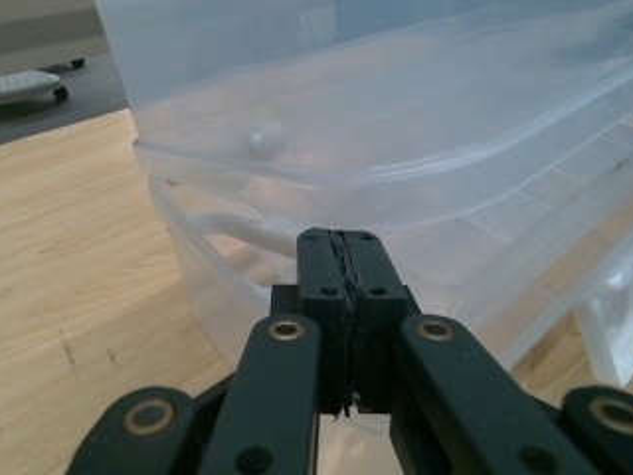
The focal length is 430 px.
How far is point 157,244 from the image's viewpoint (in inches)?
12.77

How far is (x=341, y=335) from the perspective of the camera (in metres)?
0.080

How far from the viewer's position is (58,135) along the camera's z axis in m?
0.427

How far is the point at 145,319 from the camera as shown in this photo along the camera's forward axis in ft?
0.899

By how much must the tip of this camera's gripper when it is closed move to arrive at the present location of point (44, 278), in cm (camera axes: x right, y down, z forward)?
(-19.6, 2.2, 17.8)

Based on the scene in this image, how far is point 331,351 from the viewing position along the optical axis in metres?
0.081

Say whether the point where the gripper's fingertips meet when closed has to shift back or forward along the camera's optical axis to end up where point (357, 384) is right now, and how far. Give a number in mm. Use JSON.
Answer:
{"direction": "back", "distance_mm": 32}

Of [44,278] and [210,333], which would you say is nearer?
[210,333]

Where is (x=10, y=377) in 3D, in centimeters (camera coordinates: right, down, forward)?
(-17.8, 8.1, 23.8)

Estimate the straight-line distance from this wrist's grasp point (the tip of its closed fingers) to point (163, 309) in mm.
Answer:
202

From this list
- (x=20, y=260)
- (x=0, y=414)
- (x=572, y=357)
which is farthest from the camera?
(x=20, y=260)

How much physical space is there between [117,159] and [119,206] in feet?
0.249

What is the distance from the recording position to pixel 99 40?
1.260 metres

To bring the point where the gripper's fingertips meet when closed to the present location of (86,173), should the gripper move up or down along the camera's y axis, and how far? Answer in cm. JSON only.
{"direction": "up", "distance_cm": 6.7}

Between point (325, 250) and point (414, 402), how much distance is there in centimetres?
3.8

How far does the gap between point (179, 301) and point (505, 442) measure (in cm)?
26.5

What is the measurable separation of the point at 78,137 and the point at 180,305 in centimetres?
25.9

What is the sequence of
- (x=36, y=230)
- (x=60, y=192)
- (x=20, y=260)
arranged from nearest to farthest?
(x=20, y=260) < (x=36, y=230) < (x=60, y=192)

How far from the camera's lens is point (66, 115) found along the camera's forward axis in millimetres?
1616

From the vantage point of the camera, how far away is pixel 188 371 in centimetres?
25.0

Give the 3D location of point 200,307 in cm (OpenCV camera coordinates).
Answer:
(-7.1, 4.3, 26.0)

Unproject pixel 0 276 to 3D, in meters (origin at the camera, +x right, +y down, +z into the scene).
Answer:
(-0.224, 0.027, 0.290)

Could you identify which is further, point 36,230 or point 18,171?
point 18,171

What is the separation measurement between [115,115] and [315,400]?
1.611 feet

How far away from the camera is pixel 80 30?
1210 mm

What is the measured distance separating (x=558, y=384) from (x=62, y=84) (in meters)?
1.965

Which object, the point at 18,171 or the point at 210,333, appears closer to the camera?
the point at 210,333
